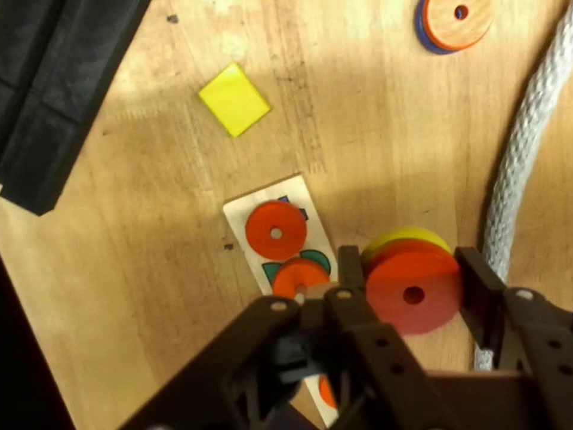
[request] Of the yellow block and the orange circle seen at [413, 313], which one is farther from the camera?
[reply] The yellow block is more distant.
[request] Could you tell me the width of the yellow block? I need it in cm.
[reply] Close to 3.3 centimeters.
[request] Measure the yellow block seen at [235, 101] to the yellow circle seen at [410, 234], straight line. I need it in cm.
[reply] Around 14.5 centimeters, point to point.
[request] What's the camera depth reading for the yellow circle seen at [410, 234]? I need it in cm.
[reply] Estimated at 15.9 centimeters.
